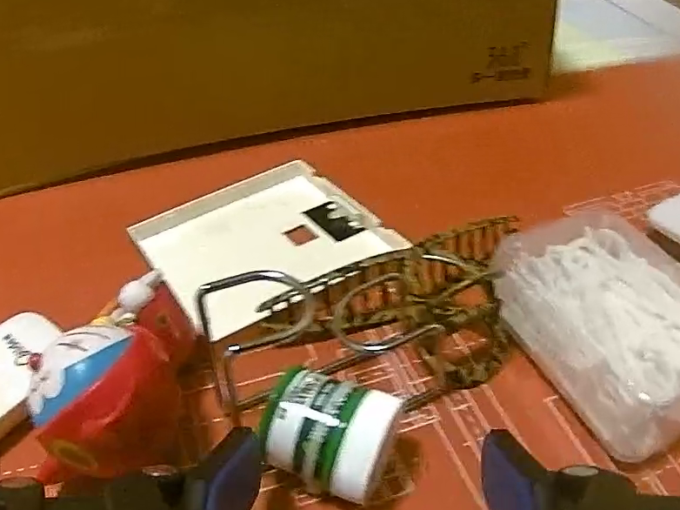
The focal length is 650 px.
Prompt: I'm wondering how far the flat white tray at (253, 236) is from the small green-and-white bottle at (329, 420).
Response: 12.6 centimeters.

Prompt: What depth would a depth sensor at the camera report for the small green-and-white bottle at (329, 420)?
Response: 16.4 centimeters.

Prompt: the small green-and-white bottle at (329, 420) how wide
Response: 3.5 centimeters.

